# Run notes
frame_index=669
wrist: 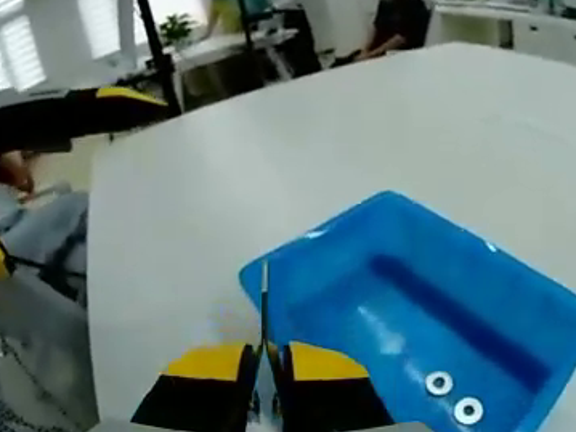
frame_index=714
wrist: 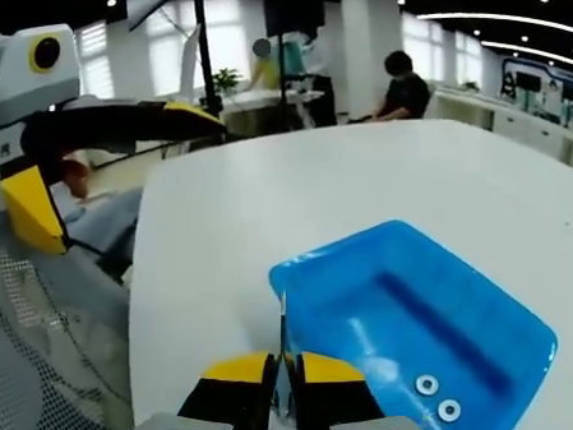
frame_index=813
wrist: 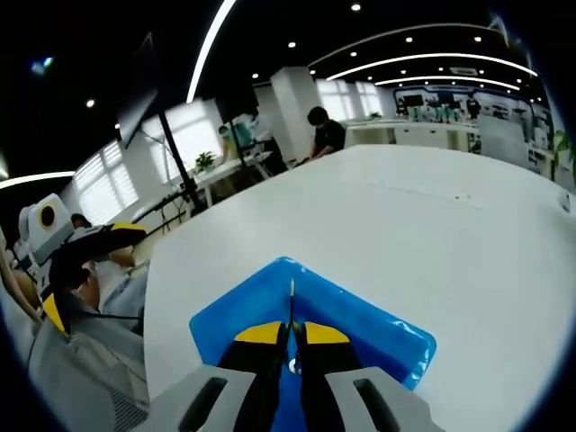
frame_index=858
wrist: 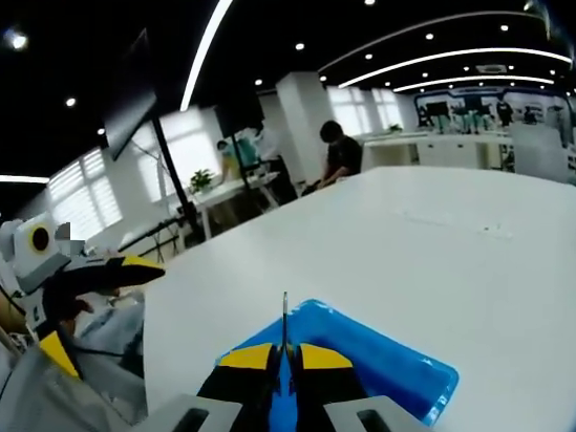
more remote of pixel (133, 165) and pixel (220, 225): pixel (133, 165)
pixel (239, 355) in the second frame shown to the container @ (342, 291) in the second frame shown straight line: 0.1 meters
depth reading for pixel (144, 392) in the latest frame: 0.2 meters
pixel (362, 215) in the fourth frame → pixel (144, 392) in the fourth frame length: 0.6 meters
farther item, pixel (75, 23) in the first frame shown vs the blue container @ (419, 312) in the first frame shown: pixel (75, 23) in the first frame shown
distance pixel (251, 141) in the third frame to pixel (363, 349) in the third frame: 1.9 meters
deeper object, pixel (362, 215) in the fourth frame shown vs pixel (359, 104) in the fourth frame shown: pixel (359, 104) in the fourth frame shown
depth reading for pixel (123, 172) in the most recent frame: 3.2 meters
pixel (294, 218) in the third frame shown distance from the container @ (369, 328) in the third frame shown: 0.3 meters
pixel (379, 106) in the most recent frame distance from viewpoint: 5.5 meters
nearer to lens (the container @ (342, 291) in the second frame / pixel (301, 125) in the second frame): the container @ (342, 291) in the second frame
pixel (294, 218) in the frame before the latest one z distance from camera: 0.4 meters
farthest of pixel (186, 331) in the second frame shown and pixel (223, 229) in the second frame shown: pixel (223, 229) in the second frame shown
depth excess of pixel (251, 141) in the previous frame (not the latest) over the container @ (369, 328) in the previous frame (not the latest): 1.6 meters
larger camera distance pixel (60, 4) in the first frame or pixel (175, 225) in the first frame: pixel (60, 4) in the first frame
